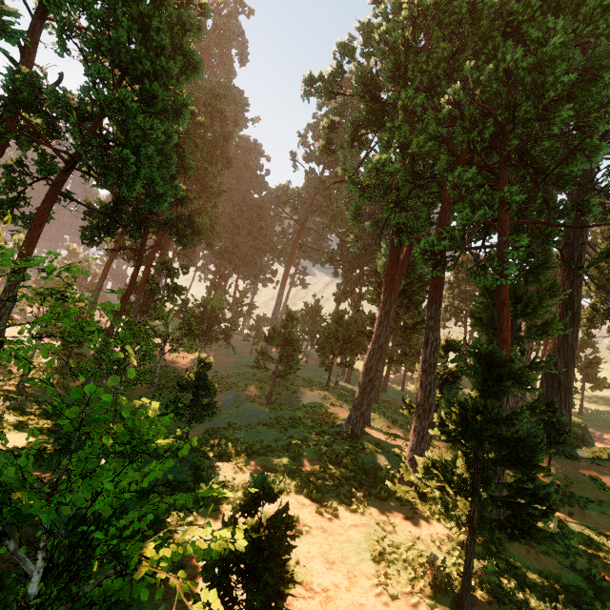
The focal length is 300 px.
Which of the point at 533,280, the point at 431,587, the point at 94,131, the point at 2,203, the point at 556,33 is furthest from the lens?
the point at 533,280

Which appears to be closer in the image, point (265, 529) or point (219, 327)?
point (265, 529)

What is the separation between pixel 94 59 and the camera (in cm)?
1989

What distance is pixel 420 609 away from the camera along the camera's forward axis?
6.90m

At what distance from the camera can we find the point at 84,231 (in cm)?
2259

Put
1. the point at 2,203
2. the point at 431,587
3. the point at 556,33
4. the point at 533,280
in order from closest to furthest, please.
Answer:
the point at 431,587, the point at 556,33, the point at 2,203, the point at 533,280

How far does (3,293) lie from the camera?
12.9m

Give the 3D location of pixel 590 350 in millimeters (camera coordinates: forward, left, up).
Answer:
(73625, -68908, -10929)

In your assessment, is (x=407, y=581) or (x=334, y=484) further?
(x=334, y=484)

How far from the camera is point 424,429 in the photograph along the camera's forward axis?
39.4ft

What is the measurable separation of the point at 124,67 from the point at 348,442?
67.6 ft

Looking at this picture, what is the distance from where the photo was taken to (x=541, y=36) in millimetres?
11156

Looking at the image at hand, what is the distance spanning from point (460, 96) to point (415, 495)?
12608 millimetres

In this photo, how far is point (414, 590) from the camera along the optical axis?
24.5ft

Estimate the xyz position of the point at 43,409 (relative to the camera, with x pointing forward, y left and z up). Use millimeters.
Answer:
(16031, 13752, -5486)

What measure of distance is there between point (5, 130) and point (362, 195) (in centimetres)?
1764

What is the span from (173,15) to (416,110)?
1306 cm

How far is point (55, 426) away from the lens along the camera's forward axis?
1427cm

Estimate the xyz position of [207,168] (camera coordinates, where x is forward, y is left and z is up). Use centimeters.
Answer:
(3072, 984, 1378)

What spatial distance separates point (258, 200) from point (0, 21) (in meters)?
42.4

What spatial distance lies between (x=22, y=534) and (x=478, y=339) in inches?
472

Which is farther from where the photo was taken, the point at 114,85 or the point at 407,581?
the point at 114,85

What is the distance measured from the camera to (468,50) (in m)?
12.9
